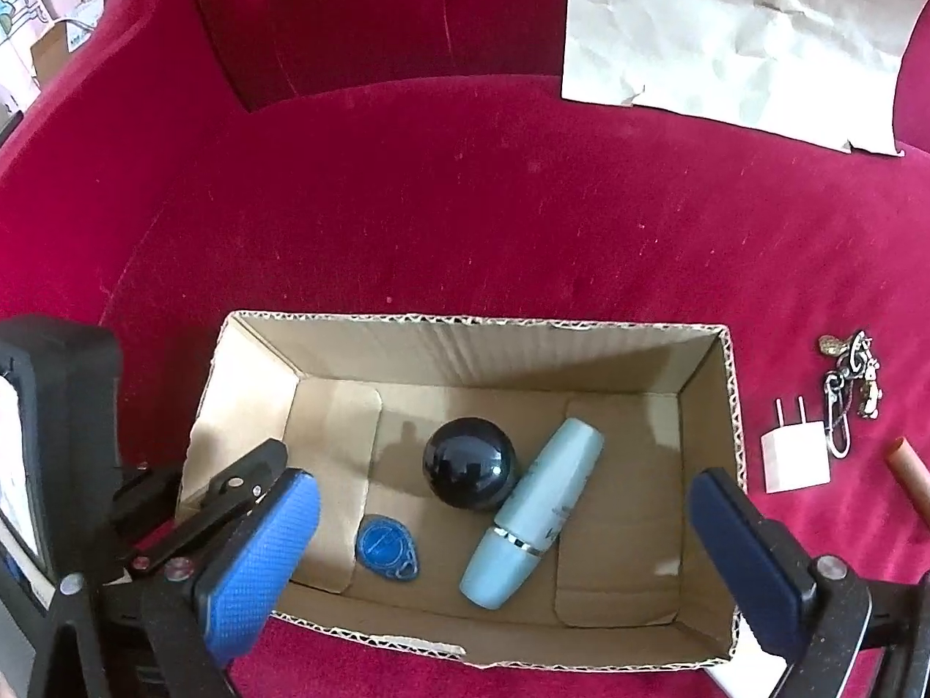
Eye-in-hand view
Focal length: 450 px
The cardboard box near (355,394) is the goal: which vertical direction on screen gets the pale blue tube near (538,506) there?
up
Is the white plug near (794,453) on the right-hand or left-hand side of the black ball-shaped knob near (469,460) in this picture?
right
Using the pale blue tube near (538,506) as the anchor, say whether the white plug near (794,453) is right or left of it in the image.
right
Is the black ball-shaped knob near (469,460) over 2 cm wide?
yes
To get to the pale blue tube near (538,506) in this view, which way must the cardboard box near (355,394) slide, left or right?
right
